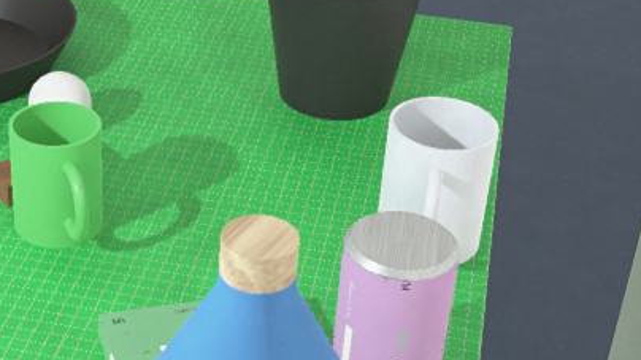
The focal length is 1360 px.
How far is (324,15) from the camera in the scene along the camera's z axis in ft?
3.764

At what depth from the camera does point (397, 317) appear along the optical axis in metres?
0.867

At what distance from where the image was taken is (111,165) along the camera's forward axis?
113.1cm

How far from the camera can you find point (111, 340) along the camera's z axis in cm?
91.4

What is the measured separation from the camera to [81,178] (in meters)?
0.974

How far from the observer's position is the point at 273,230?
525 mm

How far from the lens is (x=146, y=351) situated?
2.976 feet

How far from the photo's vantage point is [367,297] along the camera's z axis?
2.842ft
